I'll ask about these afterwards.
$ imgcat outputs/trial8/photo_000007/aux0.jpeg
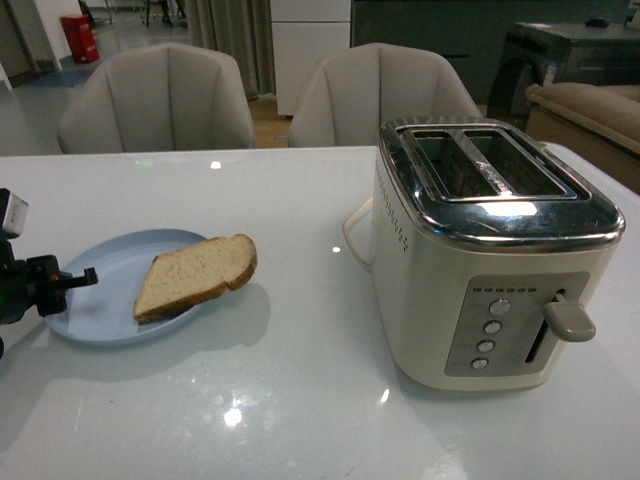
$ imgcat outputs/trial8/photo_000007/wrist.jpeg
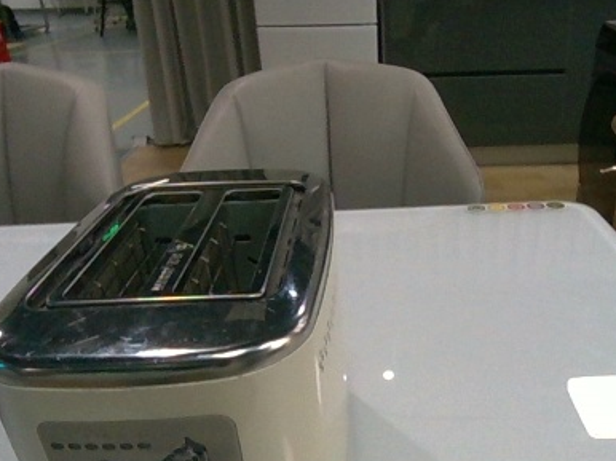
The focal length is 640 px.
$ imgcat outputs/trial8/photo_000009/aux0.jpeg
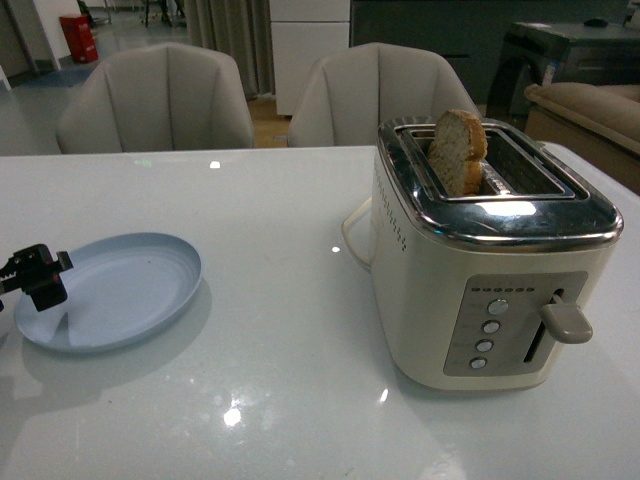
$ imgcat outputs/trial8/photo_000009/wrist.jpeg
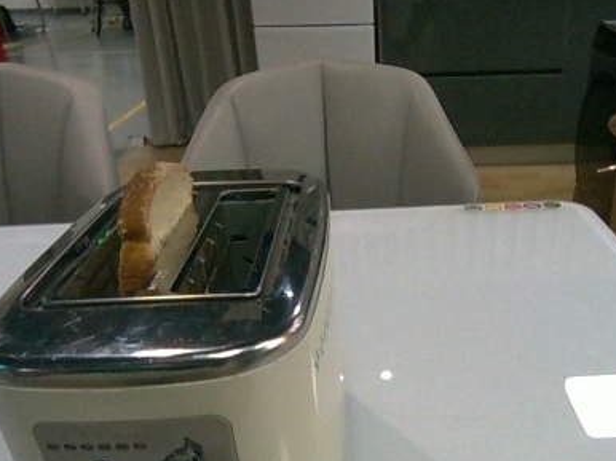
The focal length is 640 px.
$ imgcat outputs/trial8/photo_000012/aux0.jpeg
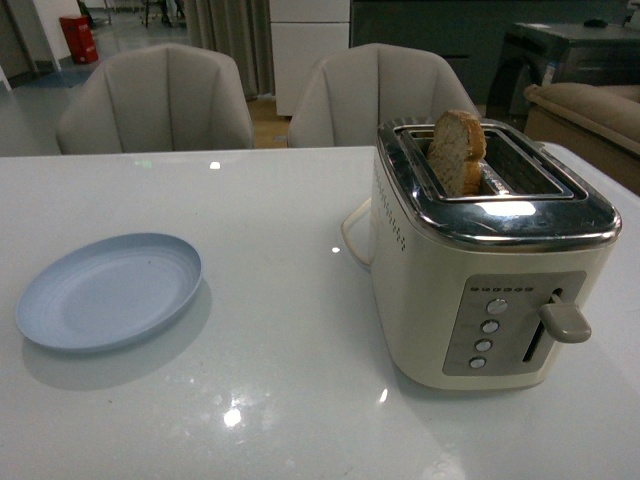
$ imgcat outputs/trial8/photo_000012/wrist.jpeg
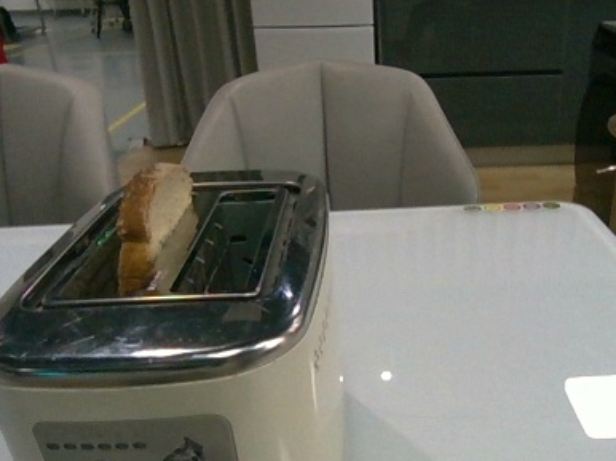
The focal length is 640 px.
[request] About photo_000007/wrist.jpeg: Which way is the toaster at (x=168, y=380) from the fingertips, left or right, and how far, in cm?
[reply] left: 9.4 centimetres
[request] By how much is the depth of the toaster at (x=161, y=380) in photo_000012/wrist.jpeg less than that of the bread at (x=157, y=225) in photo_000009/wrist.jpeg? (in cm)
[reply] 8.0 centimetres
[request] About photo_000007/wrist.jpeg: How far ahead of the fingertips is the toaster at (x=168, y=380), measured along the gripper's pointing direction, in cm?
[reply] 12.6 centimetres
